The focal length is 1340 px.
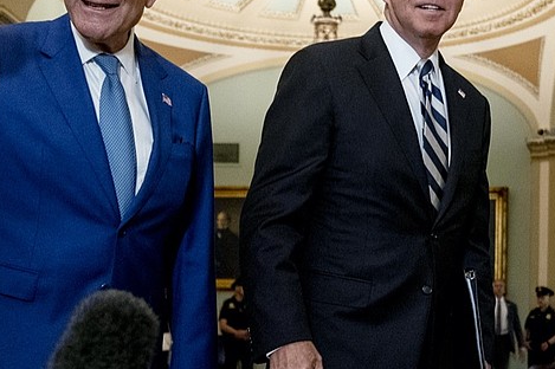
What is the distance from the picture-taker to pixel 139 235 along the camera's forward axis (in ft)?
8.96

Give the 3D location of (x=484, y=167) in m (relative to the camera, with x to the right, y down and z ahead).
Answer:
(0.55, -0.05, 3.59)

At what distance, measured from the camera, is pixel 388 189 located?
10.8 feet

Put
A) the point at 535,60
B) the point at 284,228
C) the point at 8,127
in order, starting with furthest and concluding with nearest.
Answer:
the point at 535,60 > the point at 284,228 > the point at 8,127

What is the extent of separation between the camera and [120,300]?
137 cm

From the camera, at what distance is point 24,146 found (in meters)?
2.66

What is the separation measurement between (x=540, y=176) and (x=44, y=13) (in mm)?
8295

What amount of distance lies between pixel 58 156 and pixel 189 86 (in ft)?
1.52

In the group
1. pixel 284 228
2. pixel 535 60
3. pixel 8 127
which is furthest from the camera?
pixel 535 60

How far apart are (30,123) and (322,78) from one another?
938 mm

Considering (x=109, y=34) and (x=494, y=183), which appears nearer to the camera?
(x=109, y=34)

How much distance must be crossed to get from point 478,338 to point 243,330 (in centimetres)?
1533

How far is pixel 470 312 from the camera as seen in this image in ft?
11.4

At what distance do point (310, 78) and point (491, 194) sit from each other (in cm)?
1806

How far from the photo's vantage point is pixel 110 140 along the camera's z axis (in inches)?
108

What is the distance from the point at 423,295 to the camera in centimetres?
331

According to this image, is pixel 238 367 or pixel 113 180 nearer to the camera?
pixel 113 180

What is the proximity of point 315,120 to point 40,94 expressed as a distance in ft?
2.74

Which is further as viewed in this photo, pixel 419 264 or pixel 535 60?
pixel 535 60

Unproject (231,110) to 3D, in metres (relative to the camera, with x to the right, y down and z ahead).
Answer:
(-0.77, -1.24, 22.48)

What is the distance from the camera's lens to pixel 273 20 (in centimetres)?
2208

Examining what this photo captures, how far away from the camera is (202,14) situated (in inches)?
854

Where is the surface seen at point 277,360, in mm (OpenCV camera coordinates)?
(0, 408, 3124)
